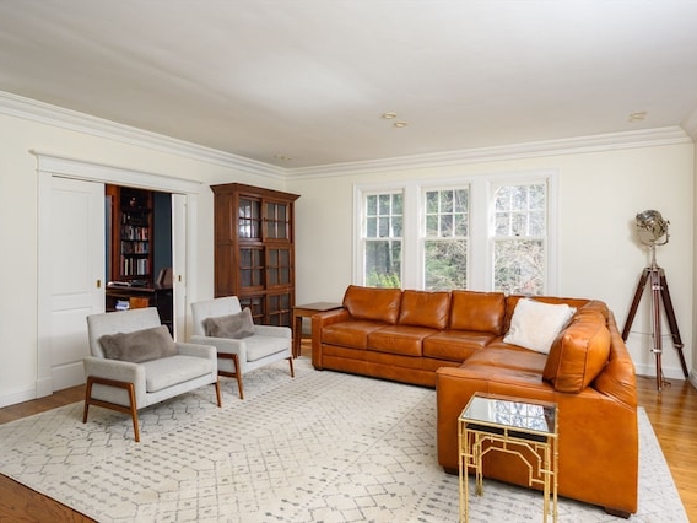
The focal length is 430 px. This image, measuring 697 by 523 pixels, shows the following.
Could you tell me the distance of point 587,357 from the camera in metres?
2.15

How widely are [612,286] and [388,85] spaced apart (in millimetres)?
3376

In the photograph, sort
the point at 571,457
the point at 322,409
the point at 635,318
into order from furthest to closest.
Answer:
the point at 635,318 > the point at 322,409 > the point at 571,457

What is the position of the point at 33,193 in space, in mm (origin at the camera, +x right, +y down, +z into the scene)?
(-2796, -606, 3919)

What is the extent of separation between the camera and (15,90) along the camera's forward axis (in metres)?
3.55

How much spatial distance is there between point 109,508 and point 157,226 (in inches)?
227

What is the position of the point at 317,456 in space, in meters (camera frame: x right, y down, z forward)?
(-0.20, 1.25, 2.79)

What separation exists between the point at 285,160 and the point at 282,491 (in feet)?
15.2

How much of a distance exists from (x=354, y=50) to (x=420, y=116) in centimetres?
148

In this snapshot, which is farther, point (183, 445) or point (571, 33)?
point (183, 445)

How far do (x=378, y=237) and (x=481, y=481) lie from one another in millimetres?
4245

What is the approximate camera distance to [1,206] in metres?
3.72

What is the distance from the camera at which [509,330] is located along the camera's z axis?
13.3ft

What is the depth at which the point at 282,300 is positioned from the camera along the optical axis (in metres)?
6.36

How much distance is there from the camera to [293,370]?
4806mm

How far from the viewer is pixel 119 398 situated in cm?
314

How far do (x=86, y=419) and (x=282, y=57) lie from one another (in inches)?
119

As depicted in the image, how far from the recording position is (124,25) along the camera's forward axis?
8.13 ft

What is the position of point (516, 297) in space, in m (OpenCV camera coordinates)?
(1.76, 0.38, 4.53)

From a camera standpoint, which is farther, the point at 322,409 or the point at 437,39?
the point at 322,409

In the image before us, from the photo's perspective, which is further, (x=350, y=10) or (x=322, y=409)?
(x=322, y=409)

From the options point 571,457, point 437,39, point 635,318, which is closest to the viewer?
point 571,457

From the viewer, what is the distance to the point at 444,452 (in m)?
2.49
